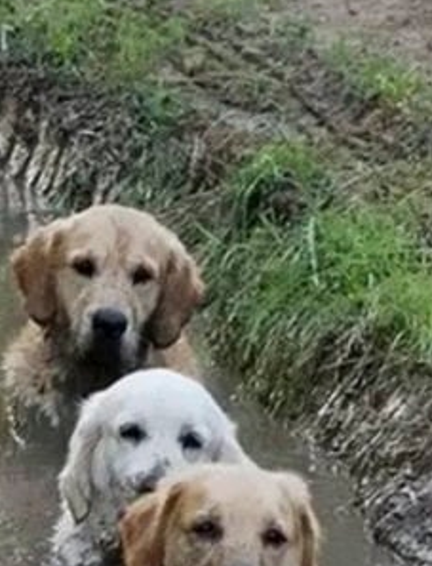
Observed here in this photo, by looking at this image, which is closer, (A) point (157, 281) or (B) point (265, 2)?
(A) point (157, 281)

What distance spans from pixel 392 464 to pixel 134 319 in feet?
3.23

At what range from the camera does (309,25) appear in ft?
47.4

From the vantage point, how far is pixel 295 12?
48.4 feet

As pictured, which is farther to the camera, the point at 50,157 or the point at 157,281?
the point at 50,157

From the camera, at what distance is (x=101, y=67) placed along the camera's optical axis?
45.1ft

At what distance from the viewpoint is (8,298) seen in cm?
1220

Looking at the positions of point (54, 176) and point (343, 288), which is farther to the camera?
point (54, 176)

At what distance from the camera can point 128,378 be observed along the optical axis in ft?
32.5

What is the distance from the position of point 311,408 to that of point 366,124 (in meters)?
2.45

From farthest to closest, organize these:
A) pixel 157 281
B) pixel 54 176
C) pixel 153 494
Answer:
pixel 54 176, pixel 157 281, pixel 153 494

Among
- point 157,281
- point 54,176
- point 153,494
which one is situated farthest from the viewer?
point 54,176

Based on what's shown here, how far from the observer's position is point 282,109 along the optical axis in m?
13.3

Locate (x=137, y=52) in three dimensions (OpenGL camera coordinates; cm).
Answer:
(-31, 92, -1377)

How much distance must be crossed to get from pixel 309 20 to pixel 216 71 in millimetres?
1012

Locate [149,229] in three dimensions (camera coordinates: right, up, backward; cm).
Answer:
(-21, 17, -1091)

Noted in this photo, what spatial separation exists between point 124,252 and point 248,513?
2.57 meters

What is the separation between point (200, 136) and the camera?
1294cm

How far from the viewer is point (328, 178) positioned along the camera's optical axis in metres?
12.3

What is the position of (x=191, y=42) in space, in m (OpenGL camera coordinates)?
(-0.10, 0.98, -14.08)

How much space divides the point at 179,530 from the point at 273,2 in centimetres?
660

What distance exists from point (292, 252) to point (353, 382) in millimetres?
815

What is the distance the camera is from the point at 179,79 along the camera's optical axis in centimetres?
1365
